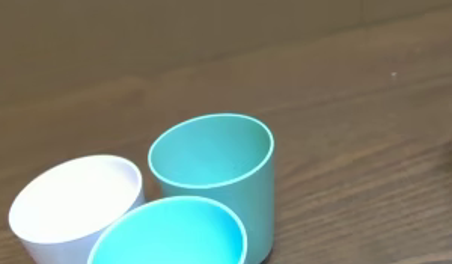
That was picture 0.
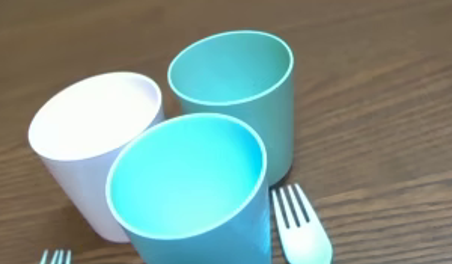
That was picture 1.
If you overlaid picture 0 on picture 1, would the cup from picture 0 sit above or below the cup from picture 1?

Below

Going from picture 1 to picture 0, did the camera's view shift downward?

No

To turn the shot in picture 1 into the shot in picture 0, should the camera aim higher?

Yes

